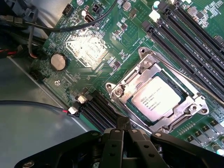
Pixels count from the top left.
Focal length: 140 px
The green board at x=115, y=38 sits 15.3 cm from the camera.
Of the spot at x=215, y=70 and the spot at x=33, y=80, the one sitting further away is the spot at x=33, y=80.
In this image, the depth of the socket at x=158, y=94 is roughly 15.0 cm.
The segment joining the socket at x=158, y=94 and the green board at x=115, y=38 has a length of 7.8 cm.
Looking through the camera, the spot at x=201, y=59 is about 13.8 cm away.
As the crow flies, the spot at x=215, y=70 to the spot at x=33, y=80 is 21.4 cm.
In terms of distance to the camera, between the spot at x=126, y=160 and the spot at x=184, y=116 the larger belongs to the spot at x=184, y=116.
